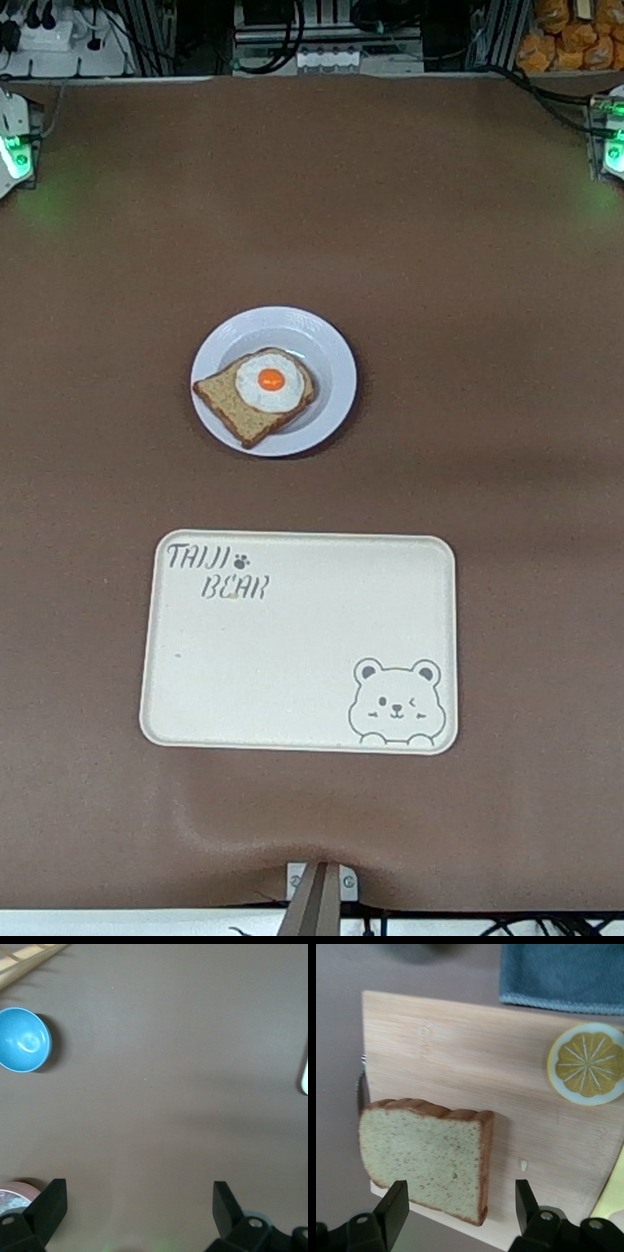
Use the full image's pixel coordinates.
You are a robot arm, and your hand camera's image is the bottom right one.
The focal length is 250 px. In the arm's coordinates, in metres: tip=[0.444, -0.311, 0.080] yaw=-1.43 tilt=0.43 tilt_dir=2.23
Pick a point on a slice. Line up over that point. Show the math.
Slice: pixel (425, 1158)
Going straight down, the gripper lands at: (492, 1143)
Offset right in the picture ≈ -0.065 m
Offset up in the picture ≈ -0.023 m
Picture right, in the arm's axes = (cos(yaw), sin(yaw)) = (cos(-1.43), sin(-1.43)) = (0.140, -0.990)
Picture up, in the arm's axes = (-sin(yaw), cos(yaw)) = (0.990, 0.140)
Move = offset right * picture right + offset up * picture up = -0.065 * (0.140, -0.990) + (-0.023) * (0.990, 0.140) = (-0.032, 0.061) m
Target = tip + move = (0.444, -0.311) + (-0.032, 0.061) = (0.412, -0.250) m
Distance to move = sqrt((-0.032)^2 + 0.061^2) = 0.069 m
Lined up already (within 0.02 m)? 0.069 >= 0.02, so no
